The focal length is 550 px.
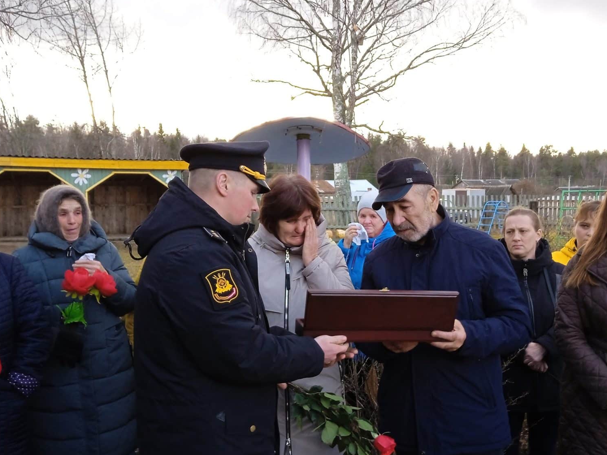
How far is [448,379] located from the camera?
88.0 inches

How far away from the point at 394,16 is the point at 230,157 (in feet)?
57.9

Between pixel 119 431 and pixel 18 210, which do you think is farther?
pixel 18 210

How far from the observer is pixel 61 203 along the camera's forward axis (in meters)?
3.12

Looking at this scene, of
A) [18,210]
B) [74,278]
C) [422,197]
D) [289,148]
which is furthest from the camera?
[18,210]

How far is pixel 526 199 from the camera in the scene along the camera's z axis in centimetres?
2130

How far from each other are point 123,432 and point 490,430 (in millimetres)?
2016

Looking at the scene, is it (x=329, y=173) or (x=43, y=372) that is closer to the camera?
(x=43, y=372)

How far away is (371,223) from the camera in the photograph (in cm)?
460

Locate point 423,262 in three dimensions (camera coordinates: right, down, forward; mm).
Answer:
(531, 152, 2385)

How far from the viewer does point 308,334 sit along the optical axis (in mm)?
2091

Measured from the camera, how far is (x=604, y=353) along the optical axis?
2273 mm

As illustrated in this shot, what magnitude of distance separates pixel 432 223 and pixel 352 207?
14.9m

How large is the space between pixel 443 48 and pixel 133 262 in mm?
12674

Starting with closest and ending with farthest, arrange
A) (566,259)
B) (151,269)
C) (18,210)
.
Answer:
(151,269) < (566,259) < (18,210)

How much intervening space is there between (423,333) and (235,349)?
2.35ft

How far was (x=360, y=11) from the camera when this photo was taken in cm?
1785

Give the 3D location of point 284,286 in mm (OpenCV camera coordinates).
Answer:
(-88, 278, 2595)

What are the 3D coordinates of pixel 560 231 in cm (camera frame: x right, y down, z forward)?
(656, 9, 1361)

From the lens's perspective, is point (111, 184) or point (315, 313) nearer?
point (315, 313)

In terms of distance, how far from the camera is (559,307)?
245cm

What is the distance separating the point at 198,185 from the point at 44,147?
39375 mm

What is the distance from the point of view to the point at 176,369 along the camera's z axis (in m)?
1.86
